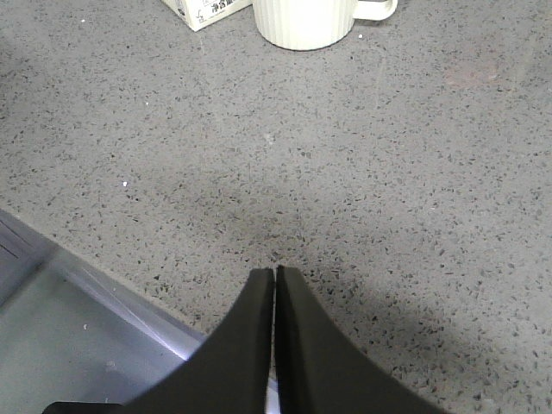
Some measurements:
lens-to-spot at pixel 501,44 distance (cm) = 30.4
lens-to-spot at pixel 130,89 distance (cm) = 30.0
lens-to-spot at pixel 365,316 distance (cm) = 20.5
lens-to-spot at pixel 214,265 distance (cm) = 22.4
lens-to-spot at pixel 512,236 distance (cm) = 22.3
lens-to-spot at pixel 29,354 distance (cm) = 97.6
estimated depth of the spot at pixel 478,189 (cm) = 24.0
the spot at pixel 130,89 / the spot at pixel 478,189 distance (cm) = 23.5
